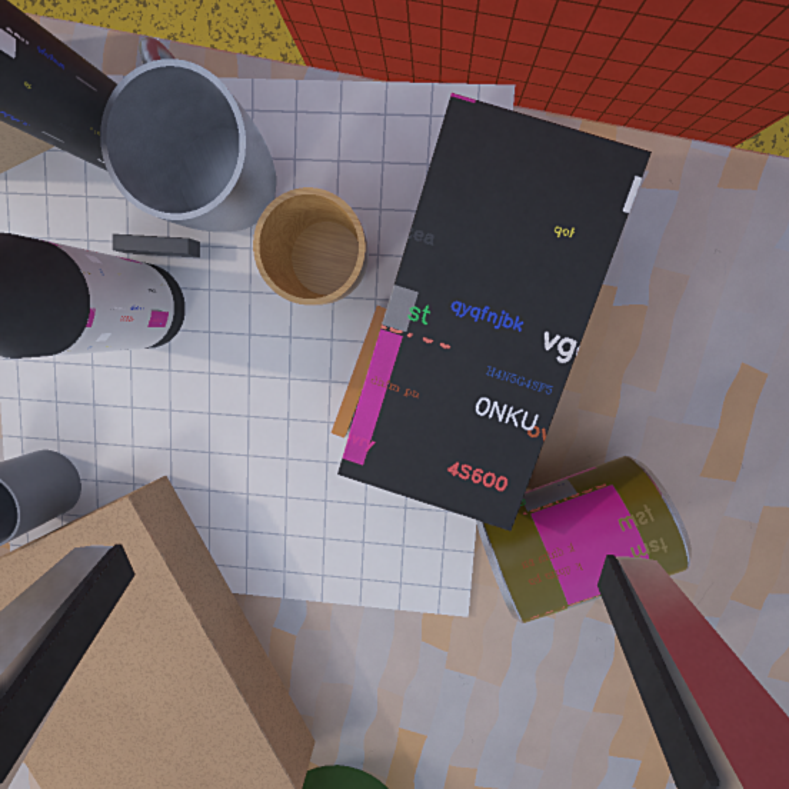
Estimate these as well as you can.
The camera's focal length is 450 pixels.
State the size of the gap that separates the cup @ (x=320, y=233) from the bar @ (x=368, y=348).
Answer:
18 mm.
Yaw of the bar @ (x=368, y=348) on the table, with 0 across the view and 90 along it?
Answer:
69 deg.
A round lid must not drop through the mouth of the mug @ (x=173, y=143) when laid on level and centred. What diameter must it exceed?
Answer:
76 mm.
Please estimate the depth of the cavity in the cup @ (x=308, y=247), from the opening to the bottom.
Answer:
45 mm.
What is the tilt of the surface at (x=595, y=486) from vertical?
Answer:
21 deg.
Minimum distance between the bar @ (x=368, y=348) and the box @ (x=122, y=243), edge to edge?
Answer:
131 mm.
